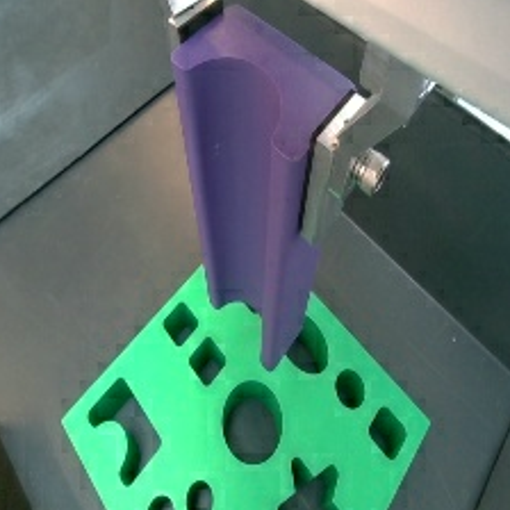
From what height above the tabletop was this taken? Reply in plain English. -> The camera is at 379 mm.
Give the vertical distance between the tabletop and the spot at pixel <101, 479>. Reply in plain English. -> It's 51 mm up.
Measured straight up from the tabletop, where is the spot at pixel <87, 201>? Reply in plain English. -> Its height is 0 mm.
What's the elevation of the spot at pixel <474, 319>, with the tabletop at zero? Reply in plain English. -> Its height is 19 mm.
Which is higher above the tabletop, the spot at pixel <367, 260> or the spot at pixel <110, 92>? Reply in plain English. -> It's the spot at pixel <110, 92>.
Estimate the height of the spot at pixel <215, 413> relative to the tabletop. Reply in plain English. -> Its height is 50 mm.
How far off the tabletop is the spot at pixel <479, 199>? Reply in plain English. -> It's 127 mm up.
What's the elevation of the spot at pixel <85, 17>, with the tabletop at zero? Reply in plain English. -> It's 100 mm up.
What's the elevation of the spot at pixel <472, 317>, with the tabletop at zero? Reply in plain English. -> It's 18 mm up.
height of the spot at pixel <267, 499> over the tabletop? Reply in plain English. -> It's 51 mm up.
